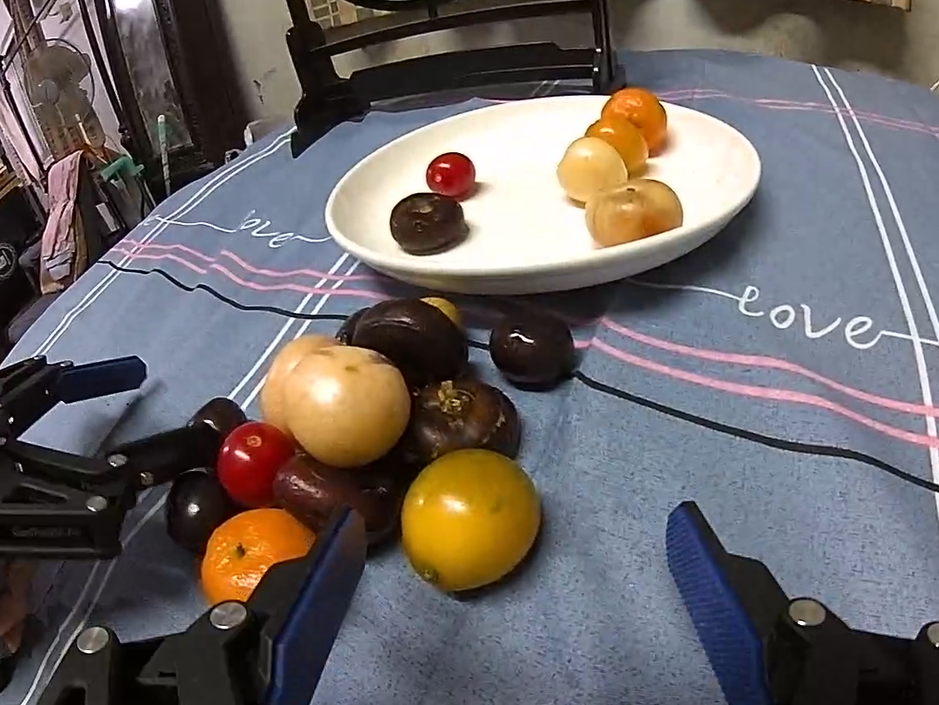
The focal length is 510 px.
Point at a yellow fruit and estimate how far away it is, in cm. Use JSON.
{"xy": [472, 505], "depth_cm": 12.8}
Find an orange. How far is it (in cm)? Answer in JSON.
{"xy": [255, 539], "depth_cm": 12.9}
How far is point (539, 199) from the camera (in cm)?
29.4
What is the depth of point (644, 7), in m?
0.834
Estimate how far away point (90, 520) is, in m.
0.111
